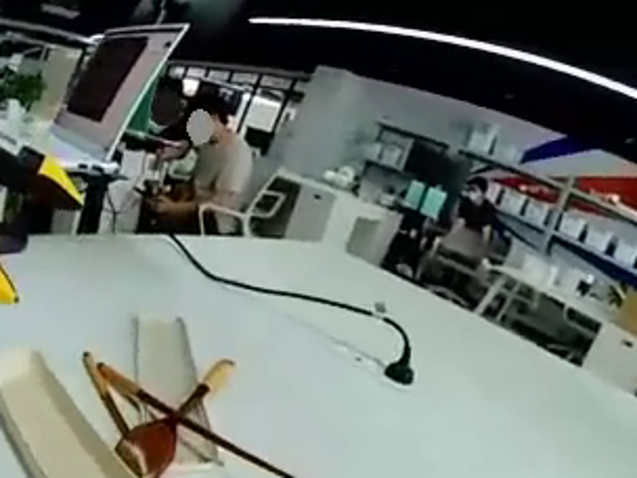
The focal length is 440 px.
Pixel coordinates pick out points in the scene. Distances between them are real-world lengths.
the point at (95, 267)–the point at (518, 158) distance	502.9 cm
lens-to-point at (126, 359) distance	37.5 cm
spatial distance the point at (388, 30) to the point at (183, 420)	464.0 cm
depth of the point at (183, 420)	29.0 cm
camera range to the point at (363, 340)	60.9 cm
depth margin the point at (518, 158) over the point at (441, 437)	435.4 cm
